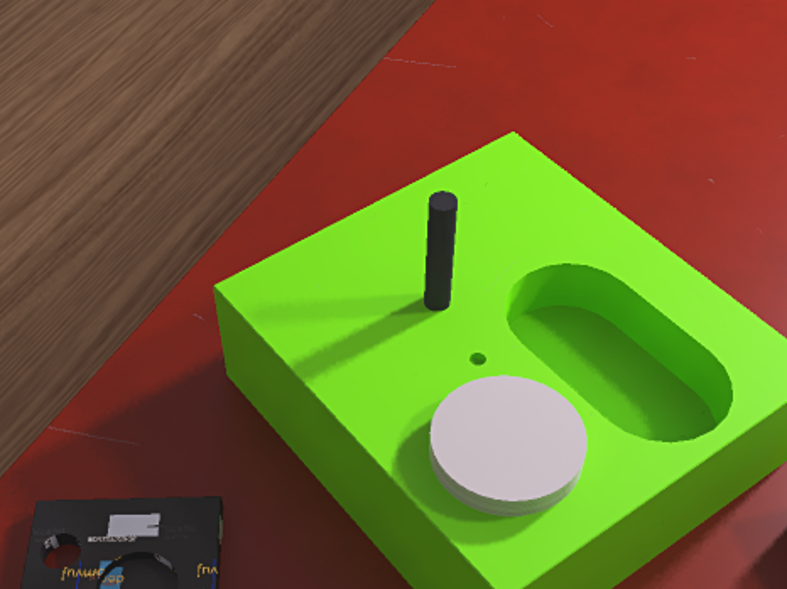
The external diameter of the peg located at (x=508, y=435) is 5 cm.
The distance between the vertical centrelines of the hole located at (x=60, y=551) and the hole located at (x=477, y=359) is 17 cm.
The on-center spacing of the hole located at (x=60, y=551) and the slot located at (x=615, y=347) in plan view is 22 cm.
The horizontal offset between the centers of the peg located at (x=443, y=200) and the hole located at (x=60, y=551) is 17 cm.
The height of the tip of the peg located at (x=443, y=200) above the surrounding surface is 5 cm.
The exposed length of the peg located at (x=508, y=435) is 1 cm.
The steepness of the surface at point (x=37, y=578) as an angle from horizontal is 0 degrees.
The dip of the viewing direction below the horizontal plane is 46 degrees.
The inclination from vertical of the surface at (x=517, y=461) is 90 degrees.
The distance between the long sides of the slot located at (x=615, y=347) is 5 cm.
